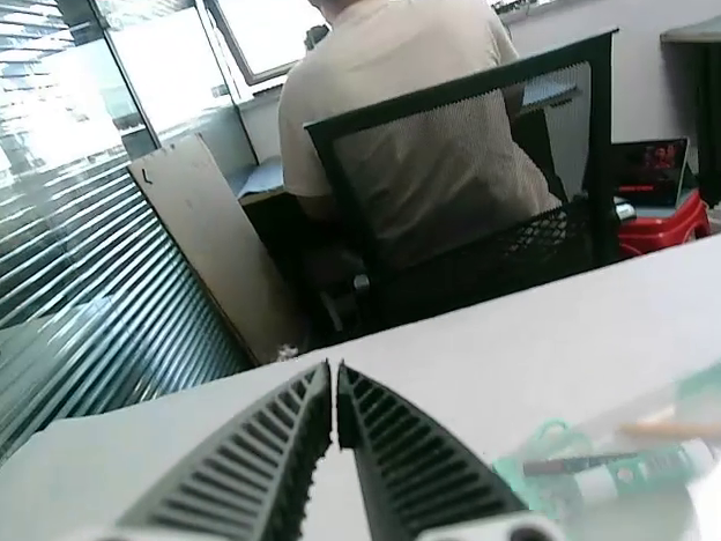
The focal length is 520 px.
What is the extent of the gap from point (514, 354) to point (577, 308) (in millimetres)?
88

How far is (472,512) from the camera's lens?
0.274ft

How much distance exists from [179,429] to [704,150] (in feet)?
7.45

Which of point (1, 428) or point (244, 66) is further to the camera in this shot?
point (244, 66)

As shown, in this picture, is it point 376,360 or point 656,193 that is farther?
point 656,193

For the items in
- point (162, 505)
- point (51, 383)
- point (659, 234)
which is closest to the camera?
point (162, 505)

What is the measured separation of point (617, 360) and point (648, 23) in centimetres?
211.7

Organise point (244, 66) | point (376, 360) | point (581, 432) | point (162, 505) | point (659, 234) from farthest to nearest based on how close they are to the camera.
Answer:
point (244, 66) → point (659, 234) → point (376, 360) → point (581, 432) → point (162, 505)

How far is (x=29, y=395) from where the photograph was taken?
741 mm

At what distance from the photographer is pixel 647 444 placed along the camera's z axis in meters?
0.36

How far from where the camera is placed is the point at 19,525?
0.54 m

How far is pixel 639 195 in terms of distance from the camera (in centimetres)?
162.6

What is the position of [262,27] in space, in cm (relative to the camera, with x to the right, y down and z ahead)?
(-36.8, -91.7, 198.1)

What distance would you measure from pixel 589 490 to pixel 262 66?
6.558 ft

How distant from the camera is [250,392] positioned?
0.61 meters

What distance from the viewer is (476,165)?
910mm

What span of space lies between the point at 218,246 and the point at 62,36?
1.773 feet

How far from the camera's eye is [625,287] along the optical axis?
528 millimetres

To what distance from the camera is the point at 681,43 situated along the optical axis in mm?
2066

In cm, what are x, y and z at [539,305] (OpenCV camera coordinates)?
(18.9, 3.7, 55.4)

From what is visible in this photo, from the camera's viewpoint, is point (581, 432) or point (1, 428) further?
point (1, 428)

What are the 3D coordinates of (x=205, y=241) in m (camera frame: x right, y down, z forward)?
(-0.374, -0.071, 1.257)

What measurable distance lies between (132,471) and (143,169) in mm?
750
